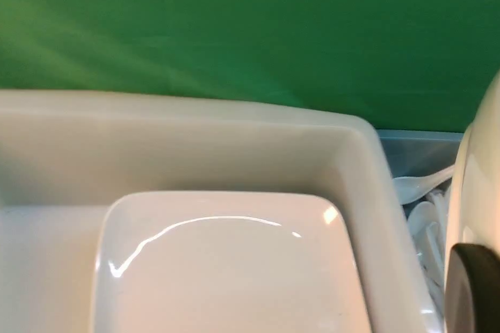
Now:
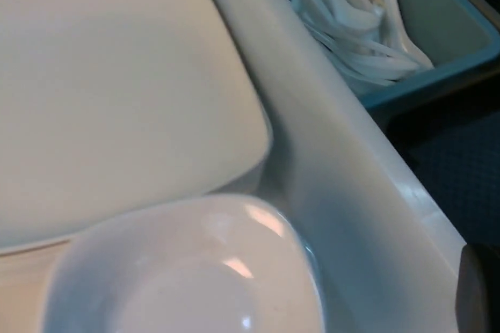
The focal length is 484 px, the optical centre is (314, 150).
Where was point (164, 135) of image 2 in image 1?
out of view
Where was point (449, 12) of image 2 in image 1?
out of view
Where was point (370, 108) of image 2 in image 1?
out of view
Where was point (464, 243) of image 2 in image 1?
on the gripper
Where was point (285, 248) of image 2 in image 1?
out of view
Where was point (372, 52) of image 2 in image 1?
hidden
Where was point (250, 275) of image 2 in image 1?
out of view
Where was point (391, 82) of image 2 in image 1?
out of view
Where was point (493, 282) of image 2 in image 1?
on the gripper
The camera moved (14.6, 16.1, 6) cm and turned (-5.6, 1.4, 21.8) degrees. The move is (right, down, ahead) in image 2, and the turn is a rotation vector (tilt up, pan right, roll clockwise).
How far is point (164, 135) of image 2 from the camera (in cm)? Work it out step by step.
Match in image 1: out of view, so can't triangulate
Estimated depth ≈ 36.1 cm
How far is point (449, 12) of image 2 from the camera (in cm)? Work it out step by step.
Match in image 1: out of view, so can't triangulate
Estimated depth ≈ 50.4 cm
